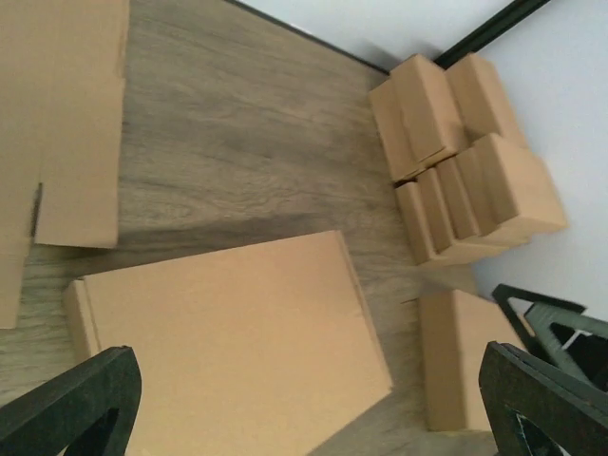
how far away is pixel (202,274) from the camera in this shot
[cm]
It's about 30.0 cm away.

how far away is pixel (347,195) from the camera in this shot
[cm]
It's about 55.1 cm away.

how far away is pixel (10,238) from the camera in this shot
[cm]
It's about 27.6 cm away.

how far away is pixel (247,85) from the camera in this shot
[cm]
It's about 49.6 cm away.

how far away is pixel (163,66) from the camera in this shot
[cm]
It's about 42.1 cm away.

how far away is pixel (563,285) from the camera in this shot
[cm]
It's about 64.5 cm away.

